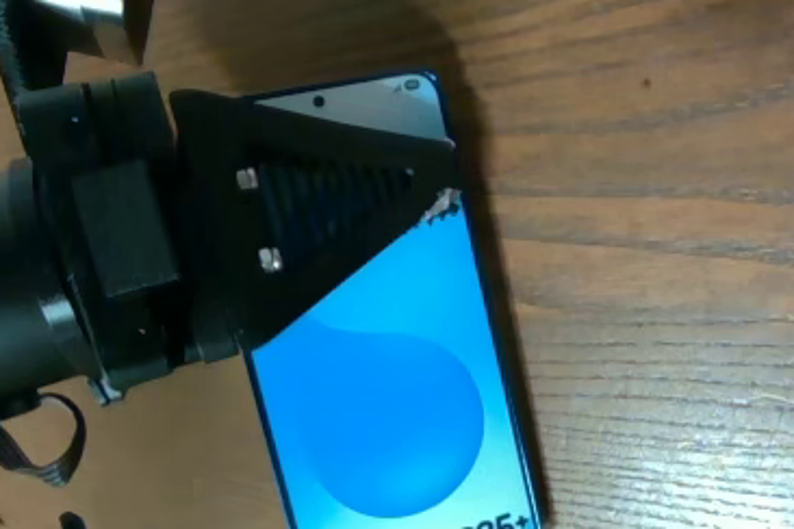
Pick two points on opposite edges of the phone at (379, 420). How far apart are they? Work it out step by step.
Real size ≈ 7.3 cm
Edges: (271, 447), (509, 389)
Size in the image = √((509 - 271)² + (447 - 389)²) = 245 px
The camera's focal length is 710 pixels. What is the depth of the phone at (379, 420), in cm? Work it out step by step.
Distance from the camera = focal length · real size / size in the image = 710 · 7.3 / 245 = 21.2 cm
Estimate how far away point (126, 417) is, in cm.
37.3
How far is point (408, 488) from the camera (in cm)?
20.9
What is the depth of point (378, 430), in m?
0.21
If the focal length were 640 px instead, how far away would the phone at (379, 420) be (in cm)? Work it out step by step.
Distance from the camera = focal length · real size / size in the image = 640 · 7.3 / 245 = 19.1 cm
